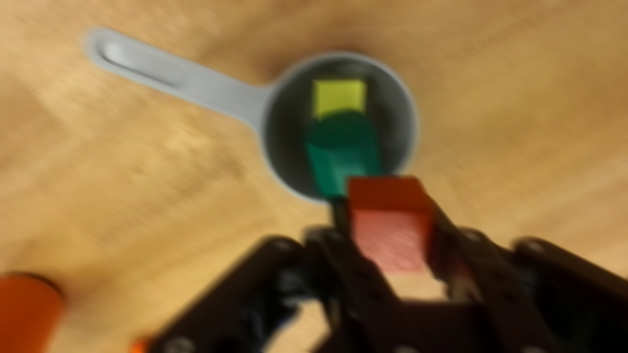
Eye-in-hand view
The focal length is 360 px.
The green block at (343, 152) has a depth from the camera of 0.185 m.
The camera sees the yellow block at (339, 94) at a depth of 0.204 m.
